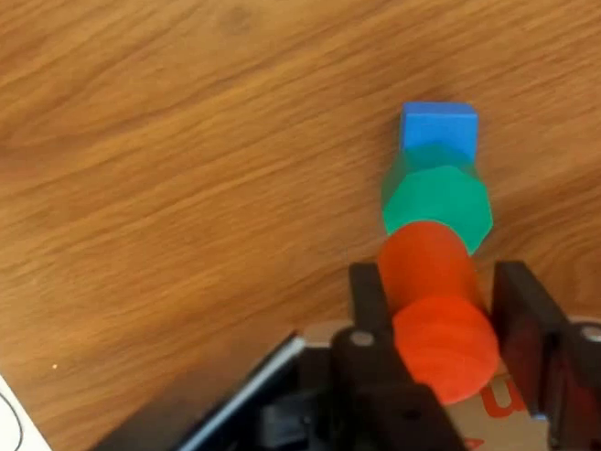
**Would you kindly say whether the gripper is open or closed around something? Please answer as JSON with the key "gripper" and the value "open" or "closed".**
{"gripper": "closed"}

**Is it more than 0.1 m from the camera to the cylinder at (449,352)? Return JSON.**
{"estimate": true}

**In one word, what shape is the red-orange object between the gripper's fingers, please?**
Cylinder

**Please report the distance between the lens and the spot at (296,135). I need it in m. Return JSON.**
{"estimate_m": 0.321}

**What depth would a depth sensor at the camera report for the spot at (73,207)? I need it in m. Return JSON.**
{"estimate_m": 0.349}

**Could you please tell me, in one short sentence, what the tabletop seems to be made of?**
The tabletop seems to be made of wood or a wood-look material.

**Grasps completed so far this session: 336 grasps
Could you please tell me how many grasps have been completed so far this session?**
336 grasps

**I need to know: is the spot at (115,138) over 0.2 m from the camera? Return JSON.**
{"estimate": true}

